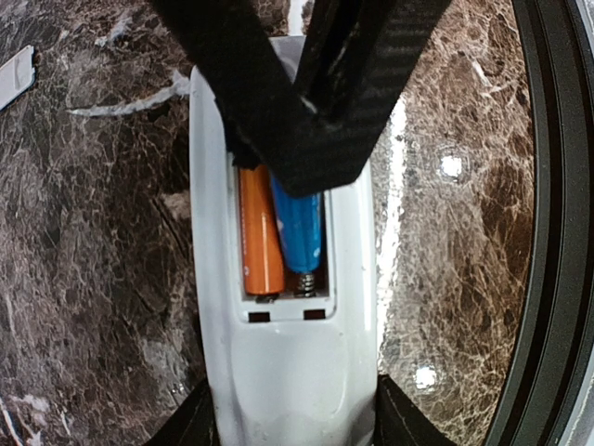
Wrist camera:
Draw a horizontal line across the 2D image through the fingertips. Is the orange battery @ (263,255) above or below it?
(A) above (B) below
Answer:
A
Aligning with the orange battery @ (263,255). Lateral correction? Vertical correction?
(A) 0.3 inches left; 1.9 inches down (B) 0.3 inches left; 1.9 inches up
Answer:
B
